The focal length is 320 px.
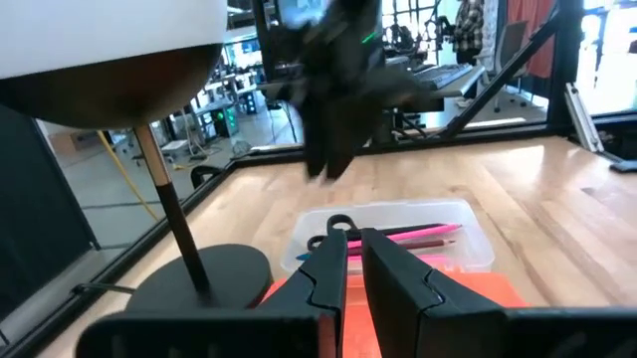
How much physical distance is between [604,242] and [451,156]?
337 millimetres

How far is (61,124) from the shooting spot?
0.233m

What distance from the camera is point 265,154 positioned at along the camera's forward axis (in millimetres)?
835

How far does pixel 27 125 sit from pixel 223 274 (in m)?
2.297

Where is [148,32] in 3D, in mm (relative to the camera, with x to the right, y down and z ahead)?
(-107, -93, 199)

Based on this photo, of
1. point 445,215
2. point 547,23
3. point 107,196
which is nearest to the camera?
point 445,215

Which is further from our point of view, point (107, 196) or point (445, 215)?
point (107, 196)

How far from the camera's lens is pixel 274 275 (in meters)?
0.387

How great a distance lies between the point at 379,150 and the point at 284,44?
1.729ft

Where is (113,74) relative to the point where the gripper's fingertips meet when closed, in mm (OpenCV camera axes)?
(-140, -87, 91)

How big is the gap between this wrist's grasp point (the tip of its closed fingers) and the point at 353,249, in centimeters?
27.3

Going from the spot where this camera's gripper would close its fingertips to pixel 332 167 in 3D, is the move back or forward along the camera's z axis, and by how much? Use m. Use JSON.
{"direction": "forward", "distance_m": 0.179}

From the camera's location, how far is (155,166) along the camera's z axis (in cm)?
29.5

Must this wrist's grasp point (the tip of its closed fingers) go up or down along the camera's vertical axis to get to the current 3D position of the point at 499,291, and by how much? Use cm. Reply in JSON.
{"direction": "down", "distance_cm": 7.6}

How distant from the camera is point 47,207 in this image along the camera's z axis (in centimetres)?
196.3

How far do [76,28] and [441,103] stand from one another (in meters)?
0.986

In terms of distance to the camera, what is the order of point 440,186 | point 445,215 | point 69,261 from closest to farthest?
point 445,215, point 440,186, point 69,261

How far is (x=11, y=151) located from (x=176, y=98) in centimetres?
225.5

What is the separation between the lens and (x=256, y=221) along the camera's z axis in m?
0.529

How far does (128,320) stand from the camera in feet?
0.115

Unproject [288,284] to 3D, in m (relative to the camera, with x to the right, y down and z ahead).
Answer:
(-0.007, 0.021, 0.067)

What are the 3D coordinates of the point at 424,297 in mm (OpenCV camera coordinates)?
(20, 22, 61)

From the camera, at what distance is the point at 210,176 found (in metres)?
0.718

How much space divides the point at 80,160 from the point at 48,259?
2896 millimetres

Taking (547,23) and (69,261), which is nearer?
(547,23)

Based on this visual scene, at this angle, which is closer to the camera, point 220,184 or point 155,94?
point 155,94

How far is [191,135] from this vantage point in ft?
14.822
